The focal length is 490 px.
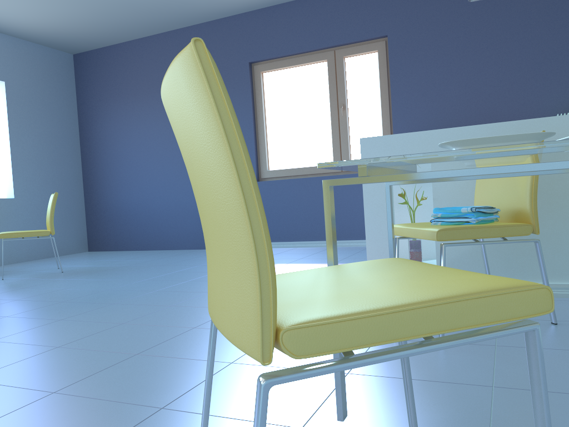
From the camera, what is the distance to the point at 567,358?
4.69ft

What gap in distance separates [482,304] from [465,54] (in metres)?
4.22

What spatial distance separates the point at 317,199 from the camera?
498 centimetres

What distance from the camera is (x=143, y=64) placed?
578 centimetres

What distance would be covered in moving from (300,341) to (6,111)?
5809 mm

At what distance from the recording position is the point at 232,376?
4.80 ft

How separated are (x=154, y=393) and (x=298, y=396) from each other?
406mm

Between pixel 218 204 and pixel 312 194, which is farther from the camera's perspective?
pixel 312 194

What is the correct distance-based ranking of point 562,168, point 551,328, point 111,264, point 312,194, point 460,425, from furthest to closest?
point 312,194 > point 111,264 > point 551,328 > point 460,425 > point 562,168

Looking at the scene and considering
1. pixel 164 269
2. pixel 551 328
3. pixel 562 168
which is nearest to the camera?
pixel 562 168

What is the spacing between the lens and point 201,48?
545 mm

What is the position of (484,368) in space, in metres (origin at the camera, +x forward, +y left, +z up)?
(1.40, -0.57, -0.44)

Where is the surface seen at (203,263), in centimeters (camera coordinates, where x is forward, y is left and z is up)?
(429, 70, -43)

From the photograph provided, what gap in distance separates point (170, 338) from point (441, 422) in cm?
116

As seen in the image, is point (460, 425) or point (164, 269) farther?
point (164, 269)

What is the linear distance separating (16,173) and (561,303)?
17.6 feet

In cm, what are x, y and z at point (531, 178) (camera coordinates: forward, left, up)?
(176, -88, 13)

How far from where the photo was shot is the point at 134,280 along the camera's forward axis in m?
3.54

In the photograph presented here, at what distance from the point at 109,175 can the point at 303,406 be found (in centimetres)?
542

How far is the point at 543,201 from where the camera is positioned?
2197mm

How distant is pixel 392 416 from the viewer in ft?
3.73

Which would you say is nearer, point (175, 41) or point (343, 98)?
point (343, 98)

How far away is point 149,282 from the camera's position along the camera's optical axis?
339cm
